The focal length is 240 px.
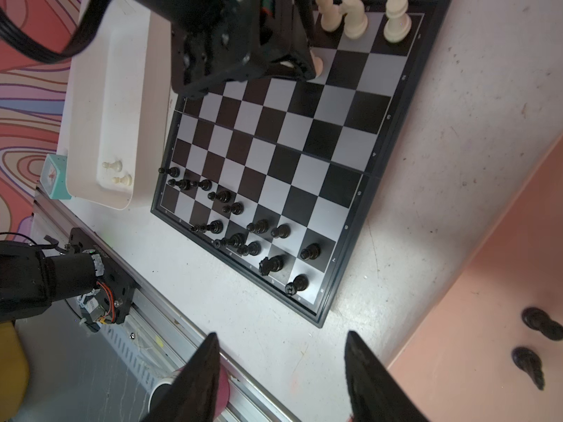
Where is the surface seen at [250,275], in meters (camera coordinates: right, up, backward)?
(-0.031, -0.060, -0.233)

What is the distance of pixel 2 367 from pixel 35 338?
0.062 m

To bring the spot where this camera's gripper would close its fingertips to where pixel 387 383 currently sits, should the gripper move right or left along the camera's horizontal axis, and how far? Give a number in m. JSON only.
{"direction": "right", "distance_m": 0.031}

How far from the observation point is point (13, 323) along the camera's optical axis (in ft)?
1.886

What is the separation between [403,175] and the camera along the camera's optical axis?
19.0 cm

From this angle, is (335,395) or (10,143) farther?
(10,143)

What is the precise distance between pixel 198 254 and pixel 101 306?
0.224 m

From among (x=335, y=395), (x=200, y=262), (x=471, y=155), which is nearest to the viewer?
(x=471, y=155)

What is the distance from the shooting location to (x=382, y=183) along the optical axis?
0.197 meters

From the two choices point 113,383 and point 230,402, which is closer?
point 230,402

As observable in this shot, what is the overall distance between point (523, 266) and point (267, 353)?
222mm

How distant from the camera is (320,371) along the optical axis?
0.221 m

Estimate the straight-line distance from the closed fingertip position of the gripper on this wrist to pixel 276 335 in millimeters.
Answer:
164

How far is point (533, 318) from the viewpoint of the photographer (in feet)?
0.477

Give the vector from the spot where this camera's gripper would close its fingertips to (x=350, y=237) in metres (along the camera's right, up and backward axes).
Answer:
(0.056, 0.031, -0.093)

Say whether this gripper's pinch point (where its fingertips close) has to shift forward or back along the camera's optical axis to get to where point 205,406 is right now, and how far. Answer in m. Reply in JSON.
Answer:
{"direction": "back", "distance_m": 0.017}

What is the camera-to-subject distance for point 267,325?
248 millimetres

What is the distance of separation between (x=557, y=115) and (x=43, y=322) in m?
0.815

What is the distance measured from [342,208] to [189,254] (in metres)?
0.209

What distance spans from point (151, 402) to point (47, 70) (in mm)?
627

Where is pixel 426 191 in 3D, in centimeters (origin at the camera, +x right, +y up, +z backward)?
(11.2, 1.4, -18.2)

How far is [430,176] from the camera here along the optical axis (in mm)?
181

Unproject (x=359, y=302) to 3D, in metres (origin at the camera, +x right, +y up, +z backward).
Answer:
(0.067, -0.074, -0.205)

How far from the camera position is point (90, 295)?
409 millimetres

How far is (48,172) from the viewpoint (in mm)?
439

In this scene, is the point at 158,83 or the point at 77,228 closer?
the point at 158,83

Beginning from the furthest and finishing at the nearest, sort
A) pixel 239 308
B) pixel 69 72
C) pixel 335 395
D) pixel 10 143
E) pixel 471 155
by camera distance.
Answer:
pixel 69 72 > pixel 10 143 > pixel 239 308 > pixel 335 395 > pixel 471 155
